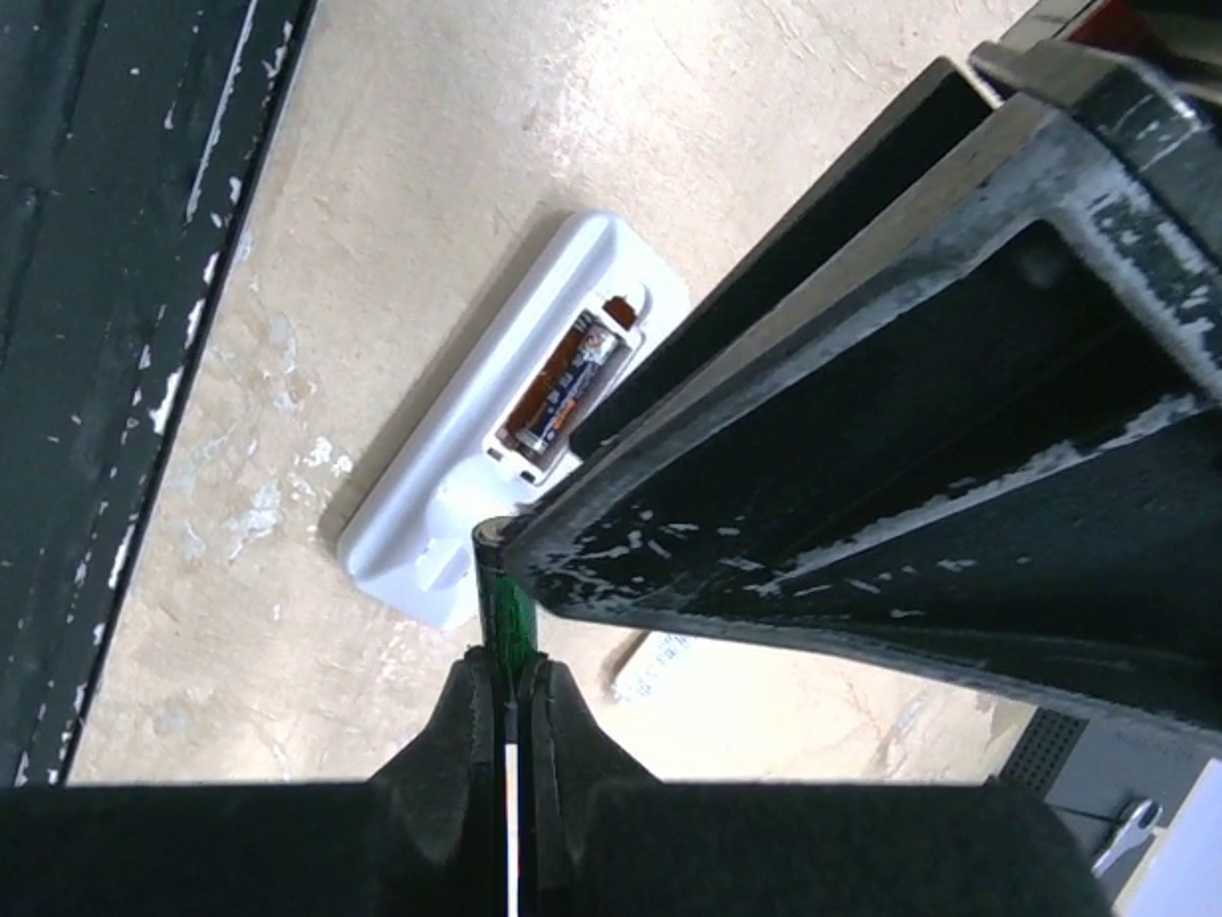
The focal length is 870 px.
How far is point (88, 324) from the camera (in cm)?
21.2
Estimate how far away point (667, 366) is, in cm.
13.5
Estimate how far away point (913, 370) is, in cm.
8.4
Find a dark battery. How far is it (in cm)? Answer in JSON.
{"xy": [538, 435], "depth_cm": 25.9}
